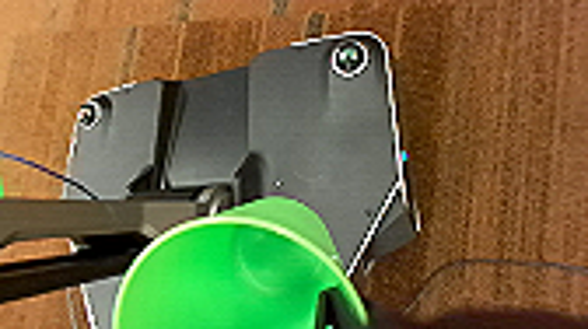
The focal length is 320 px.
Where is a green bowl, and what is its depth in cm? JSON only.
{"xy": [232, 271], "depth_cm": 18.1}
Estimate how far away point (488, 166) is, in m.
0.64
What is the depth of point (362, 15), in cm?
76.1
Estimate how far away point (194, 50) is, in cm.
92.3
